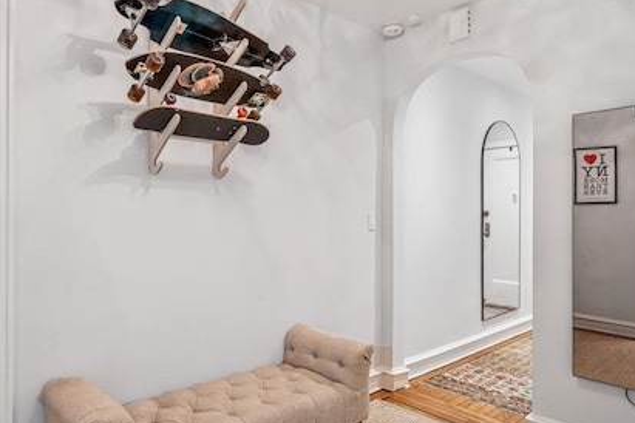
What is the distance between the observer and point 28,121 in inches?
68.5

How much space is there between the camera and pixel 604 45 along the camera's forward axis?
260 centimetres

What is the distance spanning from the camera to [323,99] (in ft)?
10.1

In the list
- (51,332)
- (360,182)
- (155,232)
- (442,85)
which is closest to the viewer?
(51,332)

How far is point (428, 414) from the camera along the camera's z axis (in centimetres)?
307

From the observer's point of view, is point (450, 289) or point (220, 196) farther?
point (450, 289)

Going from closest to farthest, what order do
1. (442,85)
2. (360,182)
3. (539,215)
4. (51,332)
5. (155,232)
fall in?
(51,332)
(155,232)
(539,215)
(360,182)
(442,85)

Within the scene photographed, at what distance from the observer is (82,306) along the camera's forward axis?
1889mm

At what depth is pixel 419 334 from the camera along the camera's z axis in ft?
12.5

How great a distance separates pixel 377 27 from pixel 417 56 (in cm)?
36

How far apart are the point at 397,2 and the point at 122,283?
2390 millimetres

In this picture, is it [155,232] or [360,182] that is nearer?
[155,232]

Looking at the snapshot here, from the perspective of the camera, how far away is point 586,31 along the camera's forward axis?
266cm

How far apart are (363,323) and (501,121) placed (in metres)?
2.72

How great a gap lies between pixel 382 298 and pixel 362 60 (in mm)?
1745

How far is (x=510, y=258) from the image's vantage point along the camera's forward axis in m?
4.91

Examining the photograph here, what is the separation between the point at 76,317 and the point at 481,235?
3749mm

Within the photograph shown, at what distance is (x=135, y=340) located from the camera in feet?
6.79

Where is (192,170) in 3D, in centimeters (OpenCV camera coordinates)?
(-66, -21, 231)

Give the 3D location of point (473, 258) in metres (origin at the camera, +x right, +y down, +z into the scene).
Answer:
(1.42, 0.44, 4.49)

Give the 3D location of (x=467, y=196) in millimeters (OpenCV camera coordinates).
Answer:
(1339, -132, 4401)

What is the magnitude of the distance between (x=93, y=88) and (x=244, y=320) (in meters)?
1.45

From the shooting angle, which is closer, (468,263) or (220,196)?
(220,196)
